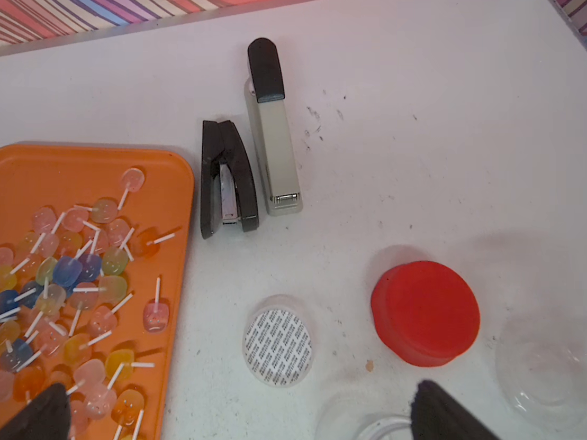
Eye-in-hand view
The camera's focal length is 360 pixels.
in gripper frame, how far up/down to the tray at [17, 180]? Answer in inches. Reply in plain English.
The up/down offset of the tray at [17, 180] from the tool axis, in the gripper's own frame, is 2.1 in down.

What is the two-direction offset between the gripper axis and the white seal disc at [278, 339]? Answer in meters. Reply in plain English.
In the end effector's frame, pointing the fingers straight at the white seal disc at [278, 339] calls for a shift of 0.025 m right and 0.130 m down.

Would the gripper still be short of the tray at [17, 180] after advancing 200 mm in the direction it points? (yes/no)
yes

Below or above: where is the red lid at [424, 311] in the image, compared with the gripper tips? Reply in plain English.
The red lid at [424, 311] appears above the gripper tips in the image.

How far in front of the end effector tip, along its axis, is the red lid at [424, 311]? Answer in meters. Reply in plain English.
The fingertips would draw level with the red lid at [424, 311] after a forward move of 0.134 m.

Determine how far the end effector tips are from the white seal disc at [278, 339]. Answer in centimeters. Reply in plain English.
Straight-line range from the fingertips to the white seal disc at [278, 339]: 19.5 cm.

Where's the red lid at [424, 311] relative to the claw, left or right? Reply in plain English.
Relative to the gripper, the red lid at [424, 311] is on the right.

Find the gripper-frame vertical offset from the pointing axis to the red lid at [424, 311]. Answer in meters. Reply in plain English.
The gripper's vertical error to the red lid at [424, 311], expressed in its own frame, is 0.094 m down.

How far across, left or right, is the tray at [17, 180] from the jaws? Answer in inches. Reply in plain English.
The horizontal offset in the image from the tool tip to the tray at [17, 180] is 9.0 in left.

